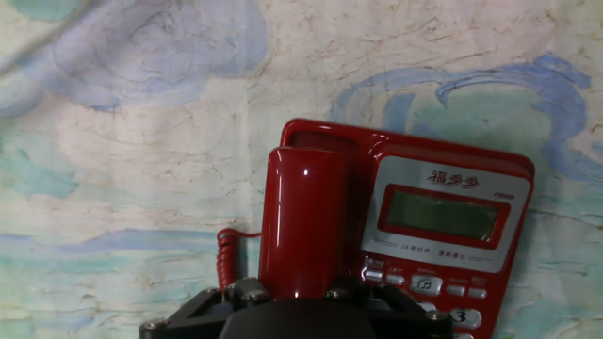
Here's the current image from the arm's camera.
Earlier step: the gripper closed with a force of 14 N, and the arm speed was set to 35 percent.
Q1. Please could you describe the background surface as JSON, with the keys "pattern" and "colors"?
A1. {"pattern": "painterly swirls and patches", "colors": ["cream", "blue", "green"]}

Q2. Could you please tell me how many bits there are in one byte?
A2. Eight bits

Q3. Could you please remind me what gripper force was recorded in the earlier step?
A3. 14 N

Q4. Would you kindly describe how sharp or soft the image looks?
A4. The image looks somewhat soft and grainy, with fine details slightly blurred.

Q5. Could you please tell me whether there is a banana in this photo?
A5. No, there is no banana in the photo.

Q6. Of the two, the spot @ (x=316, y=137) and point (x=271, y=79), which is closest to the camera?
A6. spot @ (x=316, y=137)

